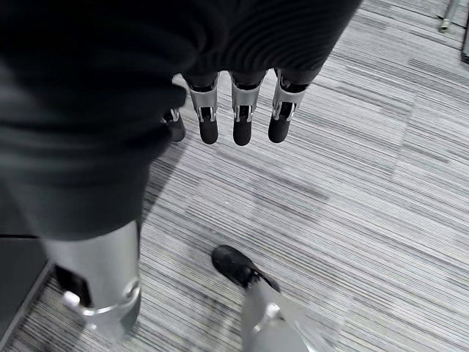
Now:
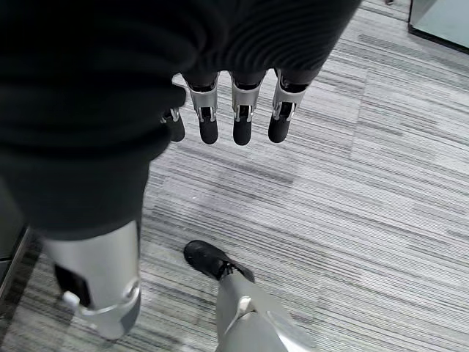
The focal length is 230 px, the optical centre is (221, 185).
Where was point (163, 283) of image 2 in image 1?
[188, 283]
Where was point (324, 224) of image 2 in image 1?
[358, 245]
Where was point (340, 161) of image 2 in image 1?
[380, 182]
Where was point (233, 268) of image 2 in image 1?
[260, 277]
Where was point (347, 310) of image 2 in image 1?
[374, 338]
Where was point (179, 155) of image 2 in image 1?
[216, 159]
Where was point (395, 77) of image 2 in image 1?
[444, 103]
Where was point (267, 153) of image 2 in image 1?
[304, 166]
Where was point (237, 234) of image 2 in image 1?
[266, 244]
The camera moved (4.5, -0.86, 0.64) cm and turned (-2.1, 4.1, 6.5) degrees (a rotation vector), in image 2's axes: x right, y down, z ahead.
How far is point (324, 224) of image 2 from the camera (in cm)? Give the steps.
In image 1: (358, 245)
Lens distortion: small
Without the rotation = (358, 245) rotated by (2.1, -4.1, -6.5) degrees = (341, 220)
Shift in x = 341 − 324 = 17 px
Pixels from centre = 341 − 221 = 120 px
Depth = (focal length × move right − pixels from centre × move ahead) / shift = (230 × 4.5 − 120 × 0.64) / 17 = (1035 − 76.8) / 17 = 958.2 / 17 = 56.4 cm
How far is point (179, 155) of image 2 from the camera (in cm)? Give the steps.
In image 1: (216, 159)
Lens distortion: small
Without the rotation = (216, 159) rotated by (2.1, -4.1, -6.5) degrees = (196, 152)
Shift in x = 196 − 179 = 17 px
Pixels from centre = 196 − 221 = -25 px
Depth = (focal length × move right − pixels from centre × move ahead) / shift = (230 × 4.5 − (-25) × 0.64) / 17 = (1035 − (-16)) / 17 = 1051 / 17 = 61.8 cm
